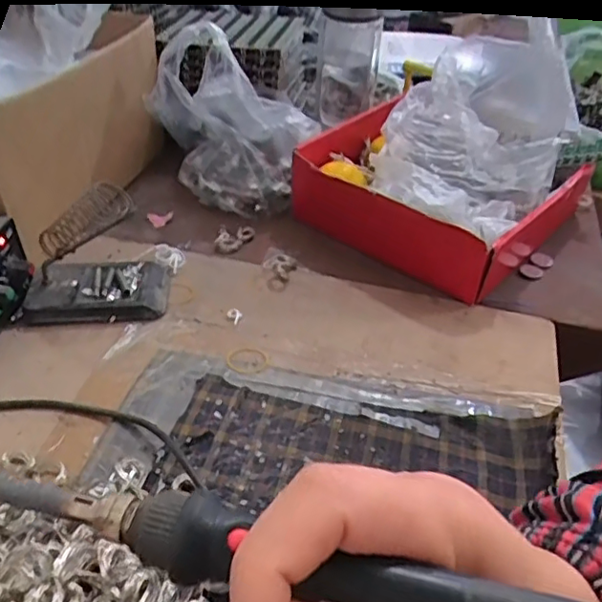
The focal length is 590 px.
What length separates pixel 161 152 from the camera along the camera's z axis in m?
0.678

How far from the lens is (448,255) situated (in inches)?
18.97

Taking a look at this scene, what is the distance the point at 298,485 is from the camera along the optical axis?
14.5 centimetres

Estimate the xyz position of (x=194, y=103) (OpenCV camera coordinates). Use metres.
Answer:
(-0.098, -0.182, 0.544)

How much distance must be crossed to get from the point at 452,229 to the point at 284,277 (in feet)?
0.471

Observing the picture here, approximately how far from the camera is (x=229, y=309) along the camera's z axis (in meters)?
0.482

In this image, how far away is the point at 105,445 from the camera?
373mm

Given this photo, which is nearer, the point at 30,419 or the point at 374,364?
the point at 30,419

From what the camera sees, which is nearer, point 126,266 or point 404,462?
point 404,462

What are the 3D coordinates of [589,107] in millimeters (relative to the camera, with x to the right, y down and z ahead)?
(518, -348, 1063)

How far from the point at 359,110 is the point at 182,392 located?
0.414 metres

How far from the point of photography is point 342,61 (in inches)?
25.40

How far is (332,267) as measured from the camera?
0.526 m

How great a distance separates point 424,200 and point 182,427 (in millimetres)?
256

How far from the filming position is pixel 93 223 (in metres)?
0.452

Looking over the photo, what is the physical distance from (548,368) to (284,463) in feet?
0.710

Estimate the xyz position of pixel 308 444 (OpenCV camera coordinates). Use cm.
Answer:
(0.5, 9.2, 37.7)

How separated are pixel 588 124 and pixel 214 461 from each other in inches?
40.79

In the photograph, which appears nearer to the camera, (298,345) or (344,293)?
(298,345)

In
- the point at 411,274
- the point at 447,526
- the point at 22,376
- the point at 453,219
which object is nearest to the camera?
the point at 447,526

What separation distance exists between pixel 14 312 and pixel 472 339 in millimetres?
361

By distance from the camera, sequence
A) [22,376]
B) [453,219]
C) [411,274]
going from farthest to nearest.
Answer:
[411,274]
[453,219]
[22,376]

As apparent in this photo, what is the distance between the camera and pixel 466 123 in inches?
21.42
